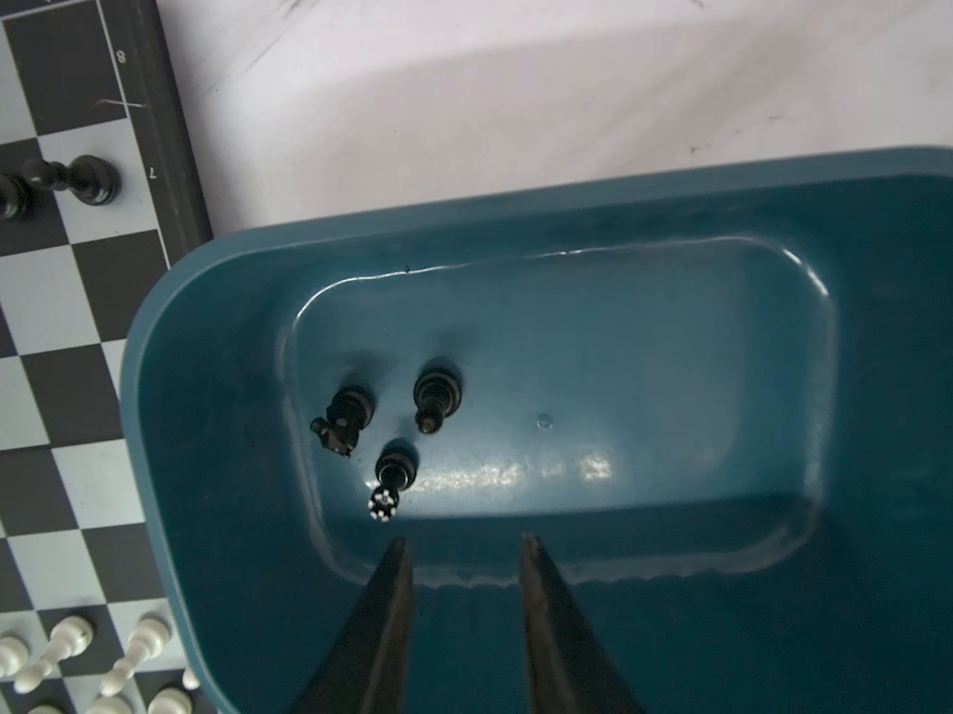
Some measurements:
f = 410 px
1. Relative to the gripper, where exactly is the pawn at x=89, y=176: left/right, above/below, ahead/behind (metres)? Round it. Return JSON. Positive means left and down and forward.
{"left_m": 0.12, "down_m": -0.07, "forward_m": 0.09}
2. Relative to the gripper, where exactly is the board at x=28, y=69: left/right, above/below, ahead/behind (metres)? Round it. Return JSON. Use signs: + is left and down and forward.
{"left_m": 0.15, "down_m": -0.10, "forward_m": 0.10}
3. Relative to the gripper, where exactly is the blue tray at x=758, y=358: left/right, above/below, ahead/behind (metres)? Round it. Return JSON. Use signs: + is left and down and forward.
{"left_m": -0.12, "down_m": 0.00, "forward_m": 0.08}
